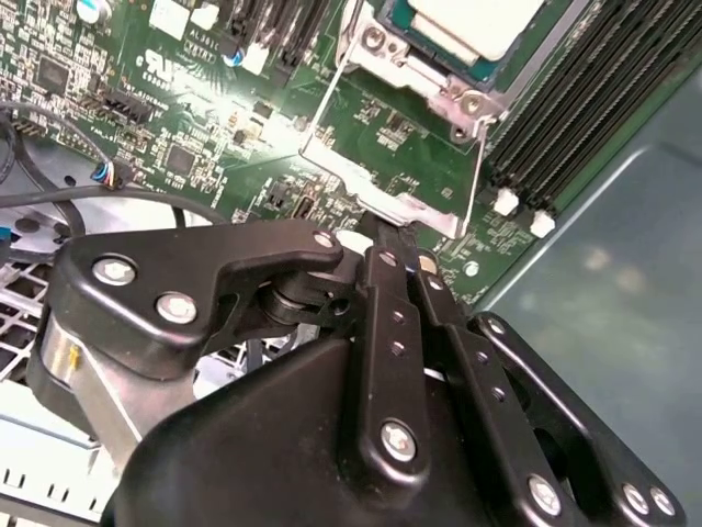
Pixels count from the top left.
1. From this vantage point, how far off is the spot at 420,268?
~5.5in
2. How far into the scene is the spot at 430,181, counting from the camera?
~7.7in
3. How far away from the viewer does the spot at 529,97 sit?
~6.8in
4. Checking: how far is the spot at 625,266 from the spot at 420,268?
~3.4in
5. closest to cam between the spot at 181,186 and the spot at 625,266?
The spot at 625,266
6. Guess how far the spot at 53,497 is from the lens.
~7.7in
